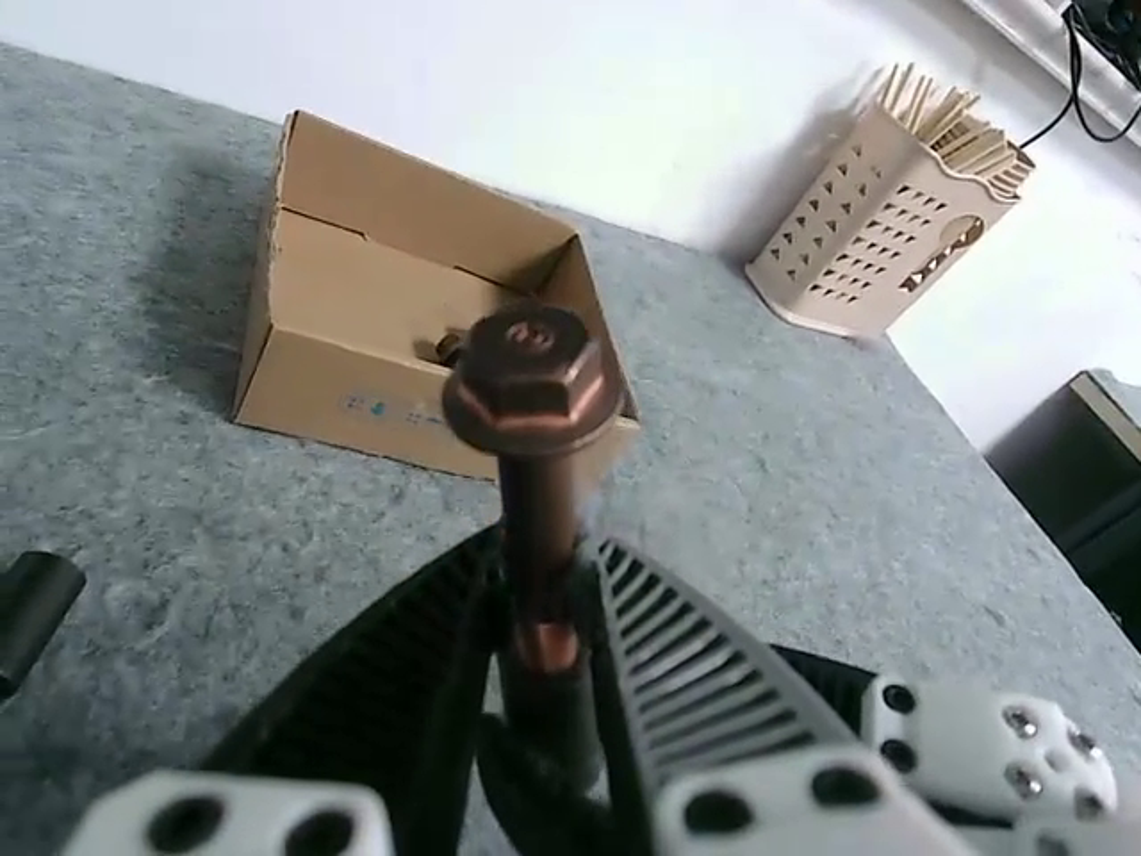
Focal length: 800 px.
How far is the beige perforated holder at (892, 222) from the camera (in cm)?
57.4
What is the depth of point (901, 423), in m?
0.61
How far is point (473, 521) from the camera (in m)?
0.32
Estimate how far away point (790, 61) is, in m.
0.53
